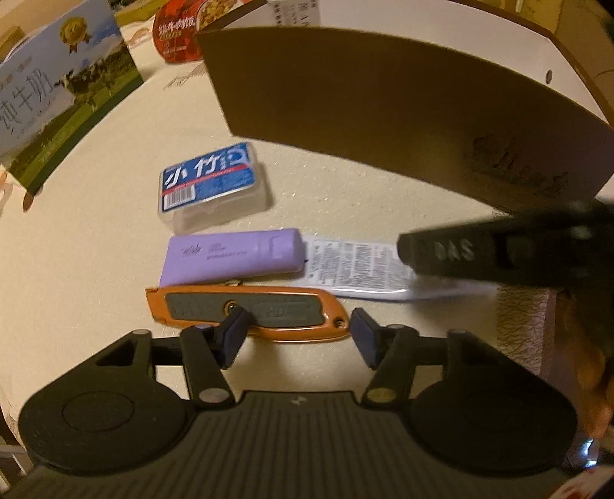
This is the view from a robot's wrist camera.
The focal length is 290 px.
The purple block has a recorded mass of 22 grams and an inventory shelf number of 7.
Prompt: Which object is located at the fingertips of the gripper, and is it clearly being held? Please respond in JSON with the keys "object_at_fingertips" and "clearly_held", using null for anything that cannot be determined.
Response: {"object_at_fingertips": "orange-edged object with a dark grey panel", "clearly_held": null}

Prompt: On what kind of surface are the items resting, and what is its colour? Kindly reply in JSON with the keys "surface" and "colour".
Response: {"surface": "tabletop", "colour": "beige"}

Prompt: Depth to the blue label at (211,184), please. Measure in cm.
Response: about 20.3 centimeters

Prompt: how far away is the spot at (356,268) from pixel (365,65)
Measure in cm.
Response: about 13.5 centimeters

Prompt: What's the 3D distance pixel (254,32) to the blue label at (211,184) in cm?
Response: about 11.7 centimeters

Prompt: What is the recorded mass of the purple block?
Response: The recorded mass of the purple block is 22 grams.

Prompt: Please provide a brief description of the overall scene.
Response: A black two-fingered gripper extends over a group of small packaged items, which include an orange-edged object, a purple block and a small pale box with a blue label. A large open brown box stands behind them. A carton bearing Chinese characters is partly visible at the upper left.

